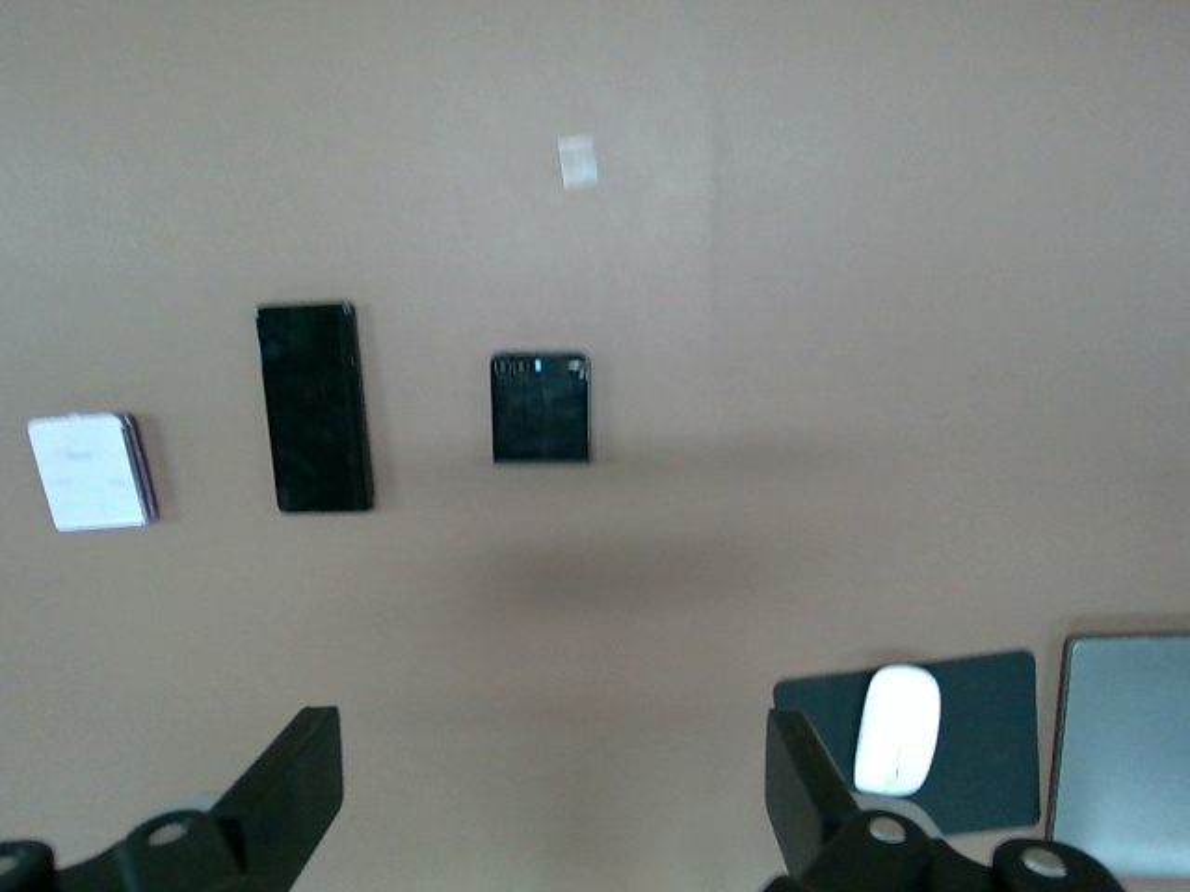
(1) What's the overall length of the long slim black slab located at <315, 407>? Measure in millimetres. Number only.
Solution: 157
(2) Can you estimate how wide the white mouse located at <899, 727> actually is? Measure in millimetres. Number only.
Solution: 62
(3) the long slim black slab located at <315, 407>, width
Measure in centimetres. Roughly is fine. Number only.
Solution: 8
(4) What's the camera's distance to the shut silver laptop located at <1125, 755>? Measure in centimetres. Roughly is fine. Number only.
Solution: 57
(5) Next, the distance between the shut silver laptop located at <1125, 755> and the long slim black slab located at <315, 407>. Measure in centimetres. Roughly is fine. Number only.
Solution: 69
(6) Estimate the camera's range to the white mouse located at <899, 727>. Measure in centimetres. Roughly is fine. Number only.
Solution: 56
